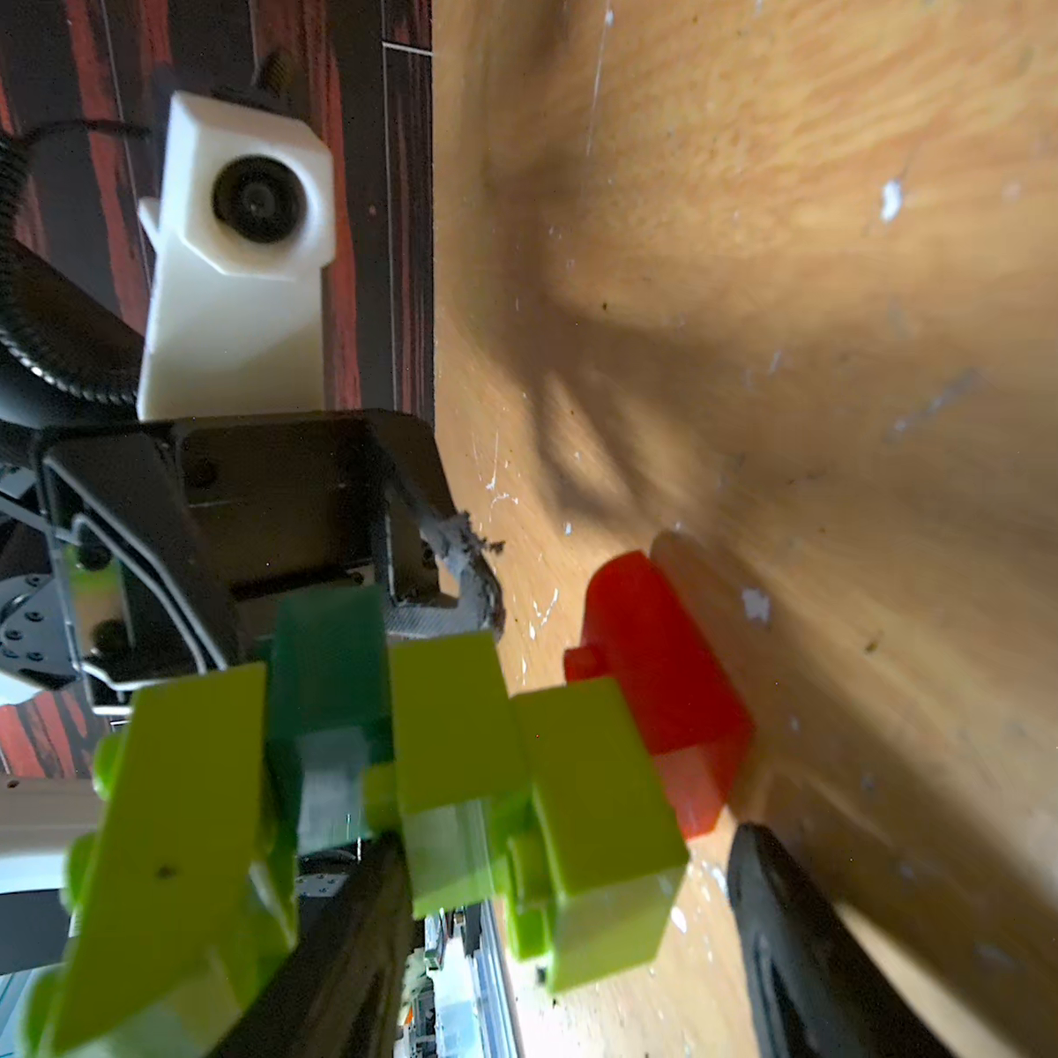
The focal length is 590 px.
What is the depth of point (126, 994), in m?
0.066
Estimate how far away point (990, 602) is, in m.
0.060
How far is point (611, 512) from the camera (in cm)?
15.3
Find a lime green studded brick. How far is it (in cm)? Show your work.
Pixel: (463, 780)
Opposite edges: (396, 782), (525, 761)
Apparent span = √((525 - 396)² + (782 - 761)²) = 131 px
Real span ≈ 1.9 cm
Distance from the camera = focal length × real span / apparent span = 590 × 1.9 / 131 = 8.6 cm
